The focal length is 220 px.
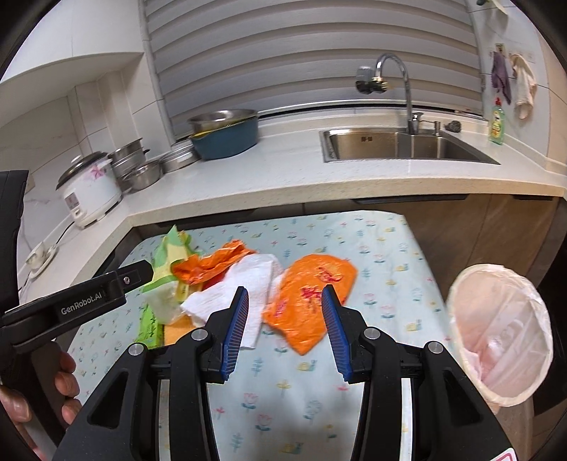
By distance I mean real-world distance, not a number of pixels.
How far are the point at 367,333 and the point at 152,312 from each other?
33.2cm

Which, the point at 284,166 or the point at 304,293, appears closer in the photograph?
the point at 304,293

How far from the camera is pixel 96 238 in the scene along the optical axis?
46.4cm

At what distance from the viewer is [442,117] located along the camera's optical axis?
69.9 cm

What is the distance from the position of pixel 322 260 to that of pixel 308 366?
0.454ft

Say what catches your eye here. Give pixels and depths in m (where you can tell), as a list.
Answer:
- sink (397,145): 0.765 m
- paper towel (245,284)
- flat orange bag (312,298): 0.249 m
- soap bottle (496,121)
- faucet (407,88): 0.589 m
- lined trash bin (500,333)

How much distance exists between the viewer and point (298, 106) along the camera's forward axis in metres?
0.84

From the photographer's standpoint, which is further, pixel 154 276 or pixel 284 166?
pixel 284 166

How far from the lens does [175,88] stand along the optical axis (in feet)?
2.62

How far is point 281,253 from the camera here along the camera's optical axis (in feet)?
1.24

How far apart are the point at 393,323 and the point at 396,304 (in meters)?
0.03

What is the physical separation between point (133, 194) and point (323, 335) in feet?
2.71

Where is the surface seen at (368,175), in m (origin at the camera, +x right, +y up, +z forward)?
(0.168, 0.127, 0.409)

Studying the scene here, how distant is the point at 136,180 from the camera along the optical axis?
26.72 inches

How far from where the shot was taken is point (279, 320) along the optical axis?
0.24 meters

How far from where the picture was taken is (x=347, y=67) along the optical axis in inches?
27.50

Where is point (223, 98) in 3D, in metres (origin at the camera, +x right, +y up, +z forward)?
(-0.284, 0.649, 0.839)

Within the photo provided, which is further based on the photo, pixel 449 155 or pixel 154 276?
pixel 449 155
